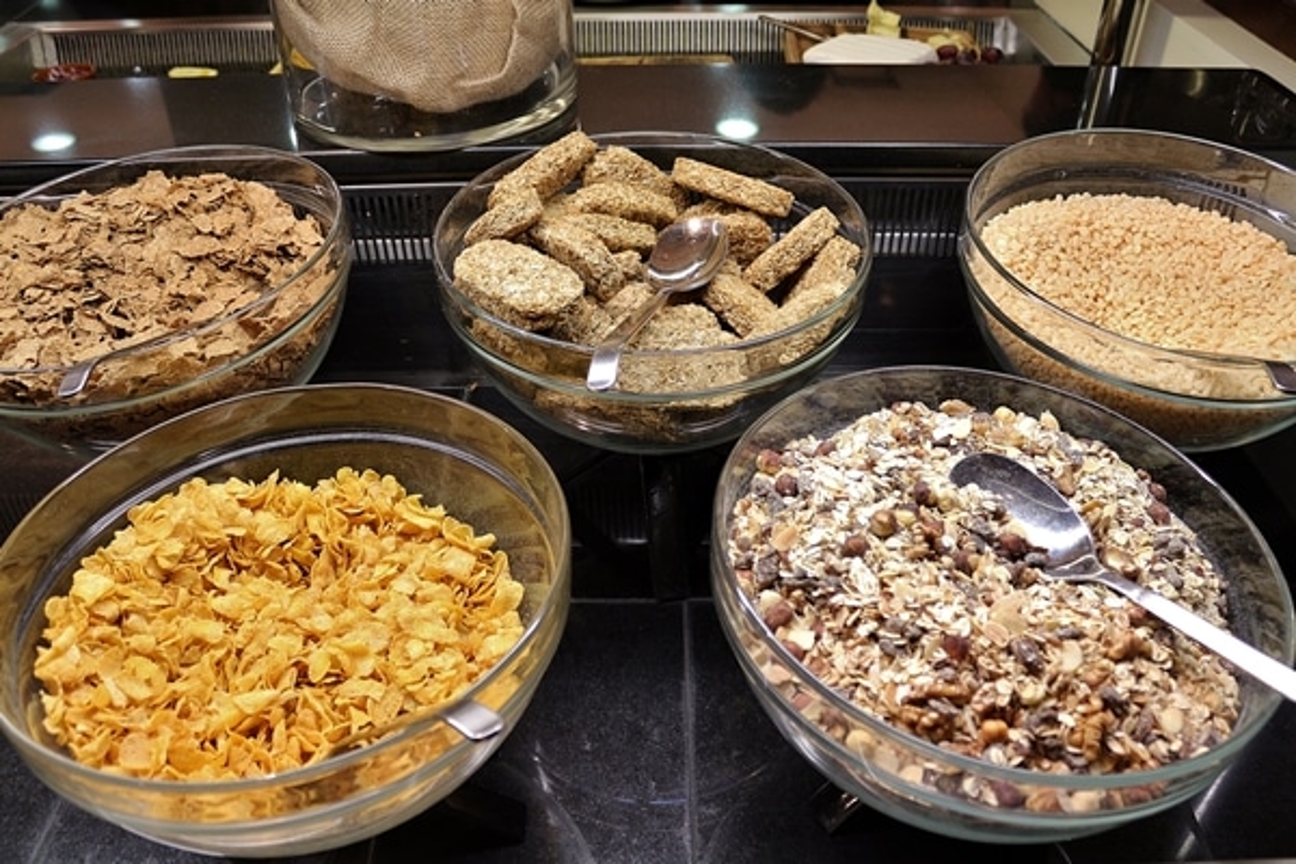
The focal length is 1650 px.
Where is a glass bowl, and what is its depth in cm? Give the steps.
Location: (945, 770)
Edge pixels: (711, 562), (1277, 705)
Size in pixels = √((1277 − 711)² + (705 − 562)²) = 584 px
Physical size ≈ 24.6 cm
Depth = focal length × physical size / size in pixels = 1650 × 24.6 / 584 = 69.5 cm
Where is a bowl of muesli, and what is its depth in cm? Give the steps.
Location: (979, 614)
Edge pixels: (716, 497), (1269, 718)
Size in pixels = √((1269 − 716)² + (718 − 497)²) = 596 px
Physical size ≈ 26.4 cm
Depth = focal length × physical size / size in pixels = 1650 × 26.4 / 596 = 73.1 cm
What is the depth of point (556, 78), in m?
1.058
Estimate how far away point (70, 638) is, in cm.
73.9
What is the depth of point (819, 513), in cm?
78.2
